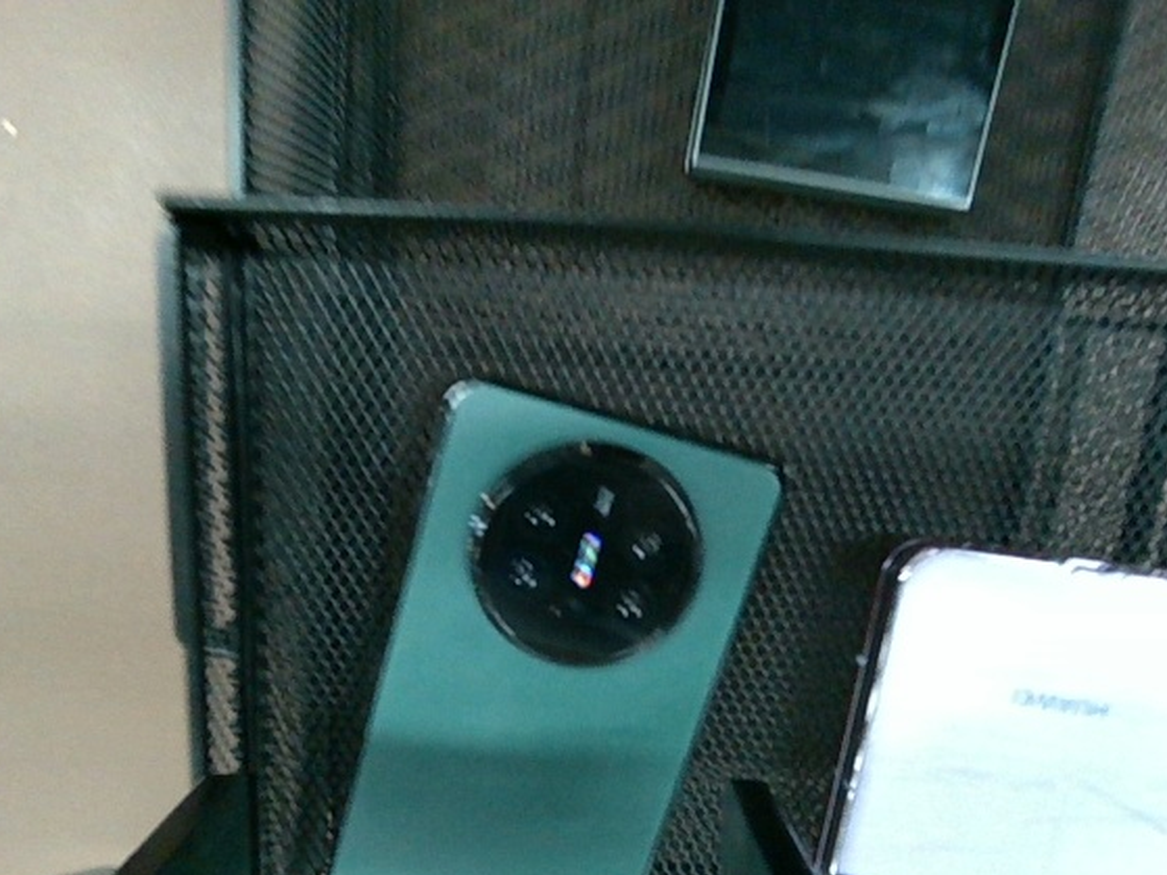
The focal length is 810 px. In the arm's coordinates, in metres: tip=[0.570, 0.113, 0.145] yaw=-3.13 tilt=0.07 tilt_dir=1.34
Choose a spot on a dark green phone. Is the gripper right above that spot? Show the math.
Dark green phone: pixel (543, 752)
Where the gripper would land: (497, 759)
Gap right in the picture ≈ 0.010 m
Gap up in the picture ≈ 0.002 m
Picture right, in the arm's axes = (cos(yaw), sin(yaw)) = (cos(-3.13), sin(-3.13)) = (-1.000, -0.012)
Picture up, in the arm's axes = (-sin(yaw), cos(yaw)) = (0.012, -1.000)
Move = gap right × picture right + gap up × picture up = 0.010 × (-1.000, -0.012) + 0.002 × (0.012, -1.000) = (-0.010, -0.002) m
New position = tip + move = (0.570, 0.113) + (-0.010, -0.002) = (0.560, 0.111) m
Length of the move = √((-0.010)² + (-0.002)²) = 0.010 m
Lined up (within 0.02 m)? 0.010 < 0.02, so yes
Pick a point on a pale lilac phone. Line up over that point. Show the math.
Pale lilac phone: pixel (1036, 736)
Where the gripper would land: (497, 759)
Gap right in the picture ≈ 0.114 m
Gap up in the picture ≈ 0.009 m
Picture right, in the arm's axes = (cos(yaw), sin(yaw)) = (cos(-3.13), sin(-3.13)) = (-1.000, -0.012)
Picture up, in the arm's axes = (-sin(yaw), cos(yaw)) = (0.012, -1.000)
Move = gap right × picture right + gap up × picture up = 0.114 × (-1.000, -0.012) + 0.009 × (0.012, -1.000) = (-0.114, -0.010) m
New position = tip + move = (0.570, 0.113) + (-0.114, -0.010) = (0.456, 0.103) m
Length of the move = √((-0.114)² + (-0.010)²) = 0.114 m
Lined up before moving (within 0.02 m)? 0.114 ≥ 0.02, so no
